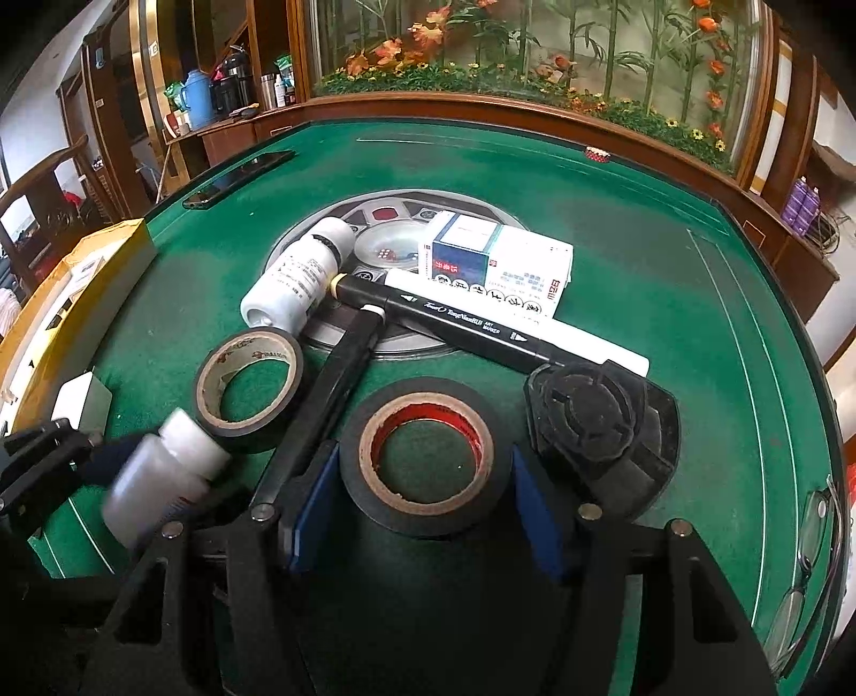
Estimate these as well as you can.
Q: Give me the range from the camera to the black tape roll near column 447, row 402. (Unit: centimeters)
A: That's 12.4 centimeters.
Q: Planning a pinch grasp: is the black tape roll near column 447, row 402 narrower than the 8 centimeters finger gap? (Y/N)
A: Y.
